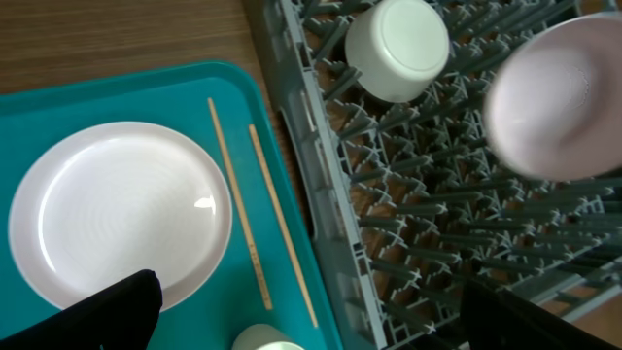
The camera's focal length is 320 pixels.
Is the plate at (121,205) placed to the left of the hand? Yes
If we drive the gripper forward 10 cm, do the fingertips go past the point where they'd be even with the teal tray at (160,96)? No
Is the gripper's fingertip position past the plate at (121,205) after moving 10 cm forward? No
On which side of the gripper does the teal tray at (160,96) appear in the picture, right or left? Left
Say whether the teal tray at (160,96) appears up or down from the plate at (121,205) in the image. Up
